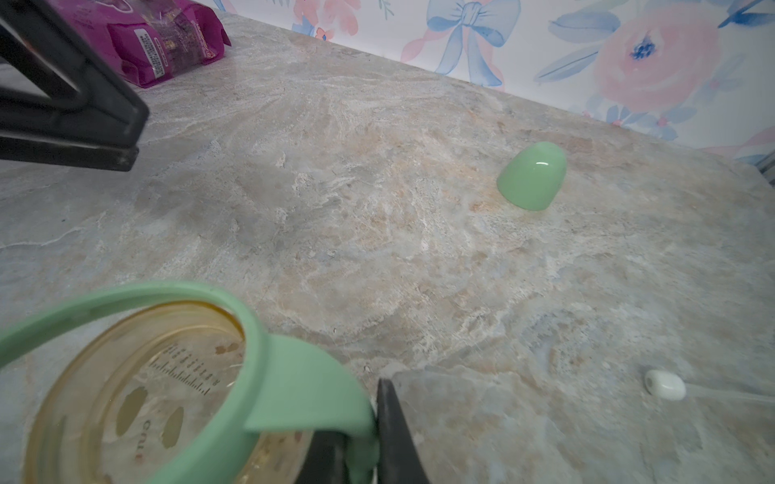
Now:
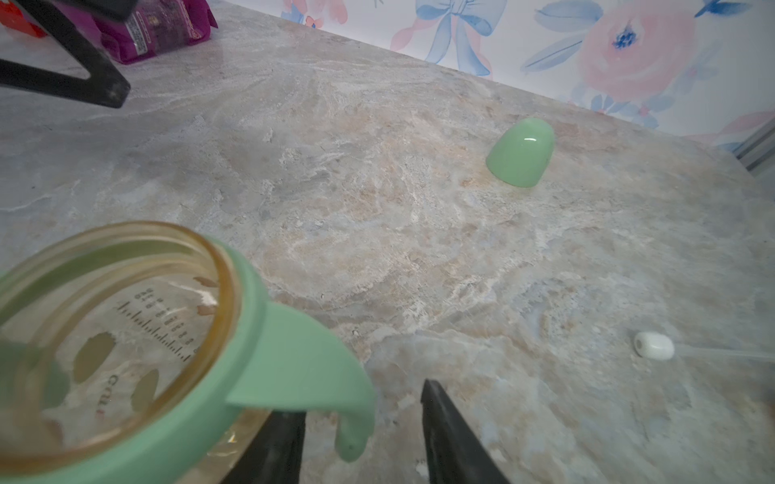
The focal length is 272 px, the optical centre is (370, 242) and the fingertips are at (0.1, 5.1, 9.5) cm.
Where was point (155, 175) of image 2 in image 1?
[175, 205]
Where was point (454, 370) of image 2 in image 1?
[463, 408]
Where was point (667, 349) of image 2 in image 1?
[678, 390]
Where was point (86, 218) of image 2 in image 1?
[113, 251]
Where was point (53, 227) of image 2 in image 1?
[83, 261]
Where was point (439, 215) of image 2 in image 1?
[449, 242]
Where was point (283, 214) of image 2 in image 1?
[297, 244]
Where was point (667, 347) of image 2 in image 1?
[678, 388]
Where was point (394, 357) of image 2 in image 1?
[404, 394]
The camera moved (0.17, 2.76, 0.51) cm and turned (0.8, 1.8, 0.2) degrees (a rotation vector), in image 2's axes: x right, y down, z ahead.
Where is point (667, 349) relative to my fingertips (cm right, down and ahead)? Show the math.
In image 1: (678, 390)
Lens distortion: small, but non-square pixels can throw off triangulation
Estimated depth ≈ 18.5 cm
Right of the camera ≈ 20.3 cm
Down from the camera ≈ 6.8 cm
Offset = (right, down, depth) − fingertips = (20.3, 6.8, 18.5) − (0.1, 5.1, 9.5) = (20.2, 1.7, 9.0) cm
Is that point where the fingertips would close? no
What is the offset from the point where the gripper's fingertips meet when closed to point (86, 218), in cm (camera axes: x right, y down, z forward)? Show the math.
In image 1: (113, 251)
Lens distortion: small
Corrected for the turn = (113, 251) rotated by (-0.8, -1.8, -0.2) degrees = (96, 256)
Parallax in y = 256 − 218 = 38 px
Pixels from centre = 256 − 242 = 14 px
Depth = (focal length × move down − pixels from centre × move ahead) ÷ parallax = (272 × 2.76 − 14 × 0.51) ÷ 38 = (750.72 − 7.14) ÷ 38 = 743.58 ÷ 38 = 19.6 cm
Right of the camera = (x − centre x) × depth ÷ focal length = (86 − 370) × 19.6 ÷ 272 = -20.5 cm
Down from the camera = (y − centre y) × depth ÷ focal length = (218 − 242) × 19.6 ÷ 272 = -1.7 cm
Offset = (right, down, depth) − fingertips = (-20.5, -1.7, 19.6) − (0.1, 5.1, 9.5) = (-20.6, -6.8, 10.1) cm
Is that point where the fingertips would close? no
